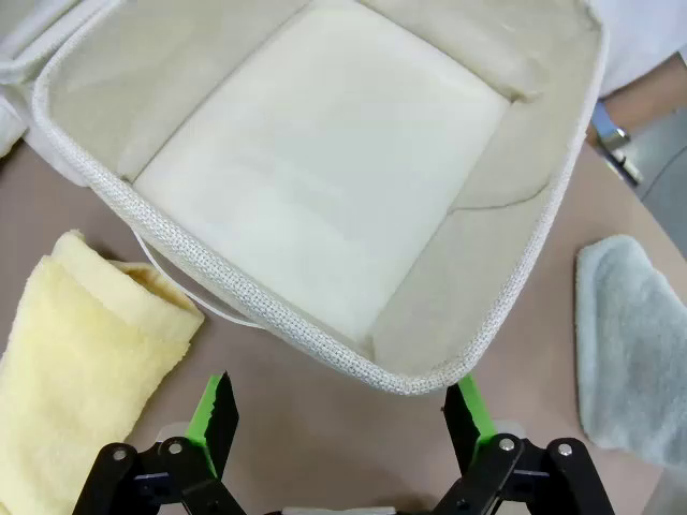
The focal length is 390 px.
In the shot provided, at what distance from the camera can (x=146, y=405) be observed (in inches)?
8.87

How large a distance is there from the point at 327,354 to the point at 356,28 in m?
0.294

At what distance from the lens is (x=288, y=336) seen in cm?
12.4

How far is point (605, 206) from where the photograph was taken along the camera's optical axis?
314 mm

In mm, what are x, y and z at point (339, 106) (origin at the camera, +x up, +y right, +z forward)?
(122, -3, 281)

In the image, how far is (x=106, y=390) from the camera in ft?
0.563

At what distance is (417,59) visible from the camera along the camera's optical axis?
299 mm

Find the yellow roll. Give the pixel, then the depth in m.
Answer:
(76, 364), 0.159 m

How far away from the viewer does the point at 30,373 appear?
5.80 inches

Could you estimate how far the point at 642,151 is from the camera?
1.474 metres

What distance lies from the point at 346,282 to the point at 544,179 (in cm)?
14.4

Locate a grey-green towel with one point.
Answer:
[634, 343]

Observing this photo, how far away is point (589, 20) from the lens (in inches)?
7.46

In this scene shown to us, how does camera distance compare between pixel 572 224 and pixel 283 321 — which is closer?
pixel 283 321

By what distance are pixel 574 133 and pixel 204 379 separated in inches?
9.98

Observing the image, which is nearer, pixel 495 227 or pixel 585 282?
pixel 495 227

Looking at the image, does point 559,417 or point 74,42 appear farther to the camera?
point 559,417

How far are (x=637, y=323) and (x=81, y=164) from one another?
0.345 m

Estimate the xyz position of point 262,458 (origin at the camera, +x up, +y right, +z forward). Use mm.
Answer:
(-126, -53, 231)
